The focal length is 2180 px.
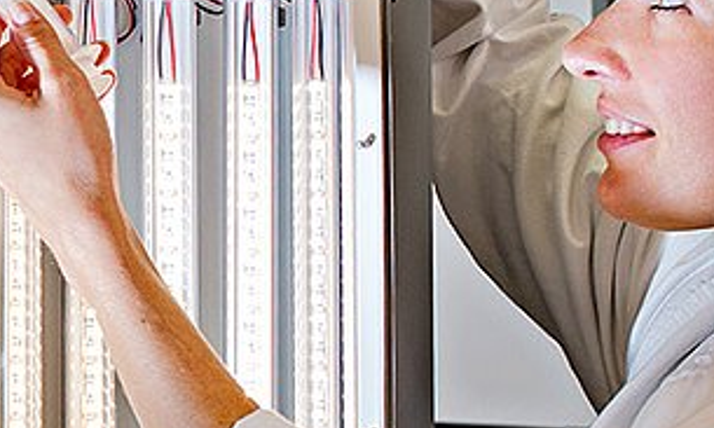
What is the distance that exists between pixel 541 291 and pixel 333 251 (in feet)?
1.36

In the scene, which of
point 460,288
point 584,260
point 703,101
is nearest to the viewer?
point 703,101

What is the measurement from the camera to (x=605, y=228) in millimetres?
1716

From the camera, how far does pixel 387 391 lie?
1.36m

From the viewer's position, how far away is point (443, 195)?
1.75m

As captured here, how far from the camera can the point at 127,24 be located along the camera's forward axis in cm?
138

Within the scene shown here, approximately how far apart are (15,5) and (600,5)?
7.09 ft

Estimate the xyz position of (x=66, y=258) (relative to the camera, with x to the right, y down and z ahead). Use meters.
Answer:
(-0.16, 0.03, 1.24)

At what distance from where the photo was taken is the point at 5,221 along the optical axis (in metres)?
1.36

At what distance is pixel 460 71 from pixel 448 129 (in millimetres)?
47

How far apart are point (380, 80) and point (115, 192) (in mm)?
195

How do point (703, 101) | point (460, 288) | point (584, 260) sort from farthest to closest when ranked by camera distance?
point (460, 288)
point (584, 260)
point (703, 101)

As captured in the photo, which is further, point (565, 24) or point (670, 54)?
point (565, 24)

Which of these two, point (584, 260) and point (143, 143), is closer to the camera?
point (143, 143)

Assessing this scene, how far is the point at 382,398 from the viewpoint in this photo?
136cm

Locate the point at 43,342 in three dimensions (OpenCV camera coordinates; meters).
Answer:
(-0.20, 0.08, 1.38)

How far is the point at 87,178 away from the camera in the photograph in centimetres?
123

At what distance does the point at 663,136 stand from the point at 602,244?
400 millimetres

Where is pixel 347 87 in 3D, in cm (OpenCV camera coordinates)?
(-1, -8, 137)

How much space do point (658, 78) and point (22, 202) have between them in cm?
39

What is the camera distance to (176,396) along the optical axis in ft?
4.00

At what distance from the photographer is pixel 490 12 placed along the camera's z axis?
169cm

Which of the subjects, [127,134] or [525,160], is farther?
[525,160]
